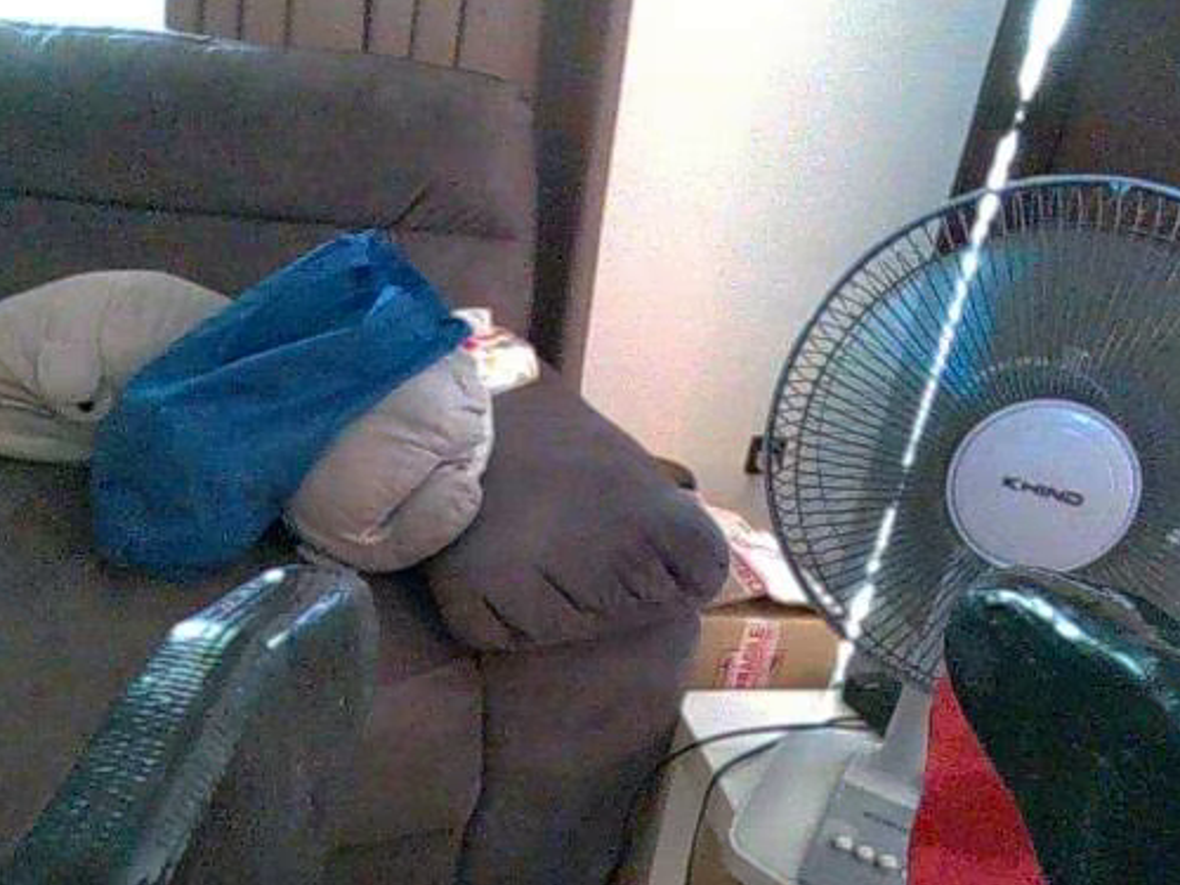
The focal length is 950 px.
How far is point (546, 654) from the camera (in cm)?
90.8
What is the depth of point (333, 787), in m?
0.090
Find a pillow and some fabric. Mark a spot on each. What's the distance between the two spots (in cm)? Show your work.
Pillow: at (24, 381), depth ~ 97.3 cm
Fabric: at (218, 428), depth ~ 84.3 cm
Difference across the image ~ 26.4 cm
Depth difference = 97.3 - 84.3 = 13.0 cm
Straight-line distance = sqrt(difference across the image**2 + depth difference**2) = sqrt(26.4**2 + 13.0**2) = 29.4 cm
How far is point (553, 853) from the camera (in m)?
1.026
